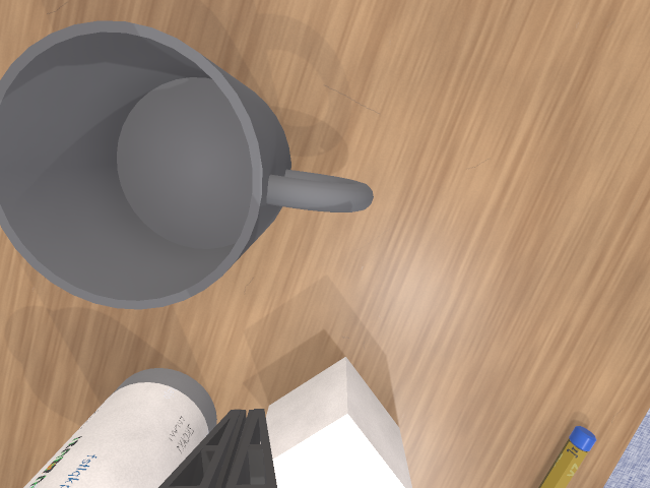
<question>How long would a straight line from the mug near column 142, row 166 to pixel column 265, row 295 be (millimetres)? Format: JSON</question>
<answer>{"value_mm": 86}</answer>
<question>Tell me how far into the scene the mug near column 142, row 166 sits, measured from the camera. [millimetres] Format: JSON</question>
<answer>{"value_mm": 207}</answer>
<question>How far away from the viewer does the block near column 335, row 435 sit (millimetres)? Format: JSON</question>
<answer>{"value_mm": 181}</answer>
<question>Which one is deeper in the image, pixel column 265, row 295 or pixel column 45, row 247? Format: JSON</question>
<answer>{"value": "pixel column 265, row 295"}</answer>
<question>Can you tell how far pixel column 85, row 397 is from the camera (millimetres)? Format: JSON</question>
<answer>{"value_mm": 238}</answer>
